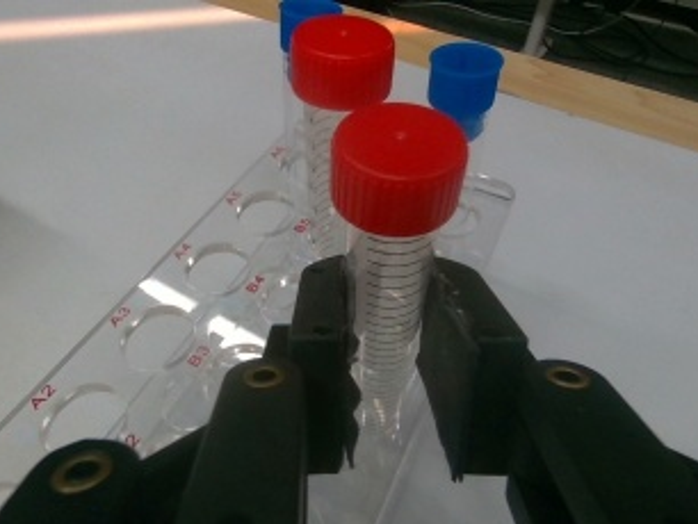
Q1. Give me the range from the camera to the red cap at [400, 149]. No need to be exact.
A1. ~6 cm

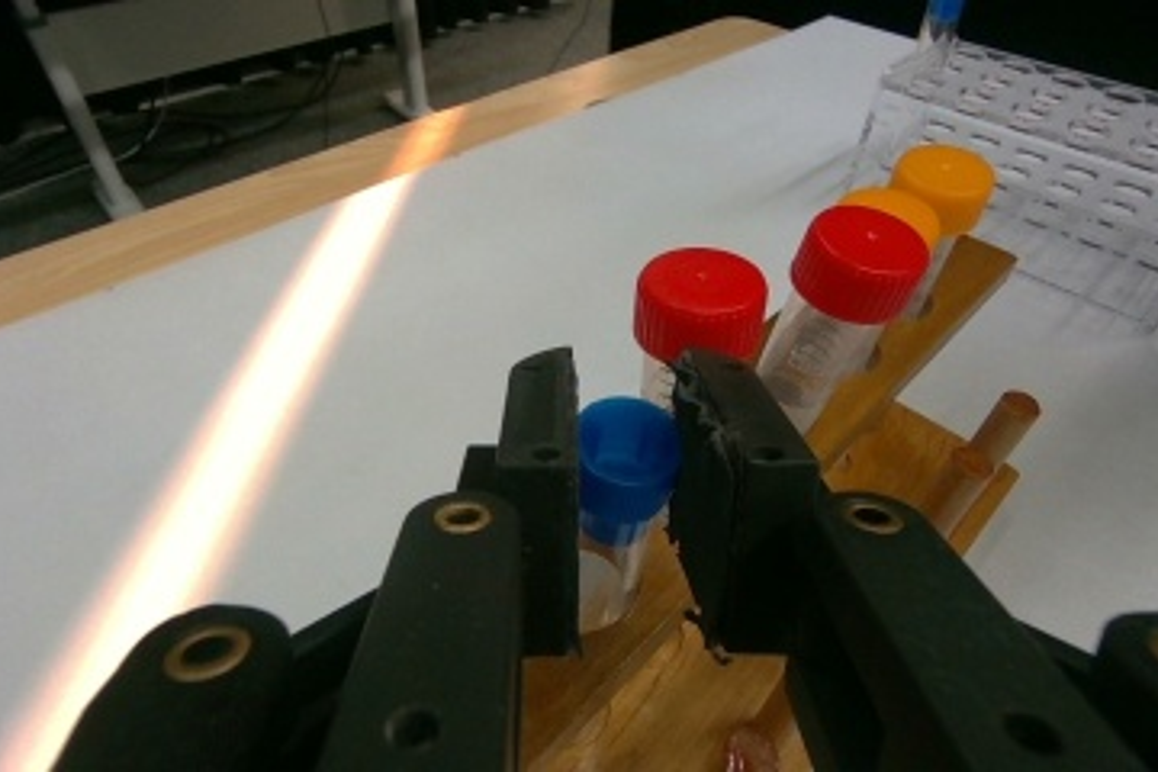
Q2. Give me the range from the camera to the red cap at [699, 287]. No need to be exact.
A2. ~10 cm

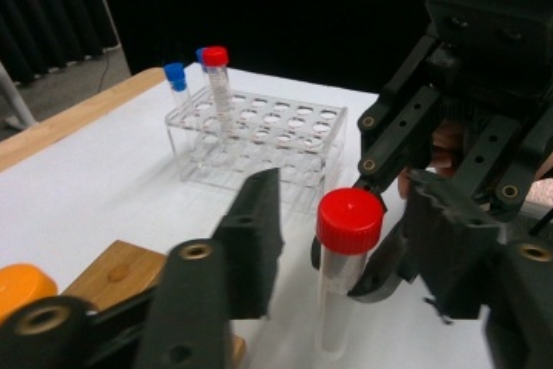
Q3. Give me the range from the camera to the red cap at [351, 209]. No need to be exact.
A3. ~11 cm

